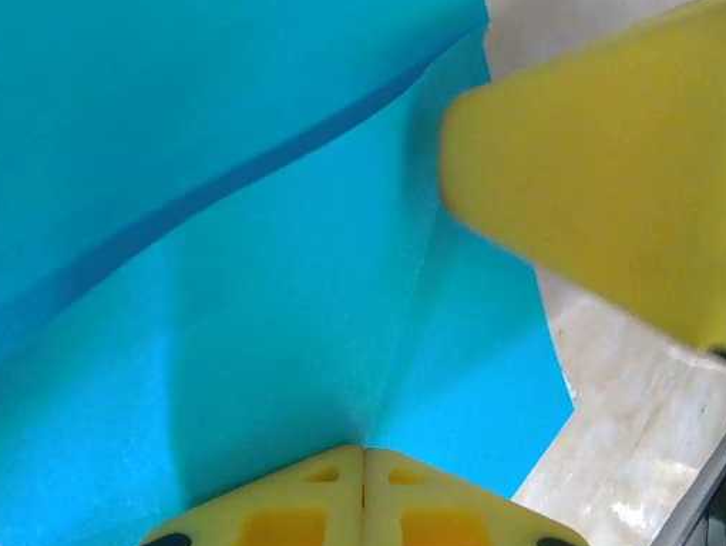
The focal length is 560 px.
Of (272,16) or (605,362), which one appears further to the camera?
(605,362)

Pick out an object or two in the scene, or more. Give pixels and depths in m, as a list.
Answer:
- paper (197, 211): 0.068 m

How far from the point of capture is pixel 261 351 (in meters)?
0.075

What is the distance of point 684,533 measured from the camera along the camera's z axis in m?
0.235

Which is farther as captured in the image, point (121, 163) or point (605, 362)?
point (605, 362)

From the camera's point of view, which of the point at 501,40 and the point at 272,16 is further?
the point at 501,40

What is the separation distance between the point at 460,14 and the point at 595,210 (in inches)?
1.93

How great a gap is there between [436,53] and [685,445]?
0.645 feet

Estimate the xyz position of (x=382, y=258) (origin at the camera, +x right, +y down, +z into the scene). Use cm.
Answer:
(0.3, -0.2, 8.7)

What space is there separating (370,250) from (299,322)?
0.051 ft

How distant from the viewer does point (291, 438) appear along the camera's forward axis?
3.24 inches

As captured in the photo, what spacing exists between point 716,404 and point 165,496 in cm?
23.9

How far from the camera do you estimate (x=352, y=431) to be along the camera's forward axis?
0.297 ft

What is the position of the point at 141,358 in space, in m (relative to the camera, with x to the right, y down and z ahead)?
(-0.026, 0.010, 0.065)

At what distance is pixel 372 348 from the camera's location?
0.292 feet

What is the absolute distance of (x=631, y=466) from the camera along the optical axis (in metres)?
0.181

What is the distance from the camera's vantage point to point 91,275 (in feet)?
0.200

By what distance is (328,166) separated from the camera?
0.077 metres
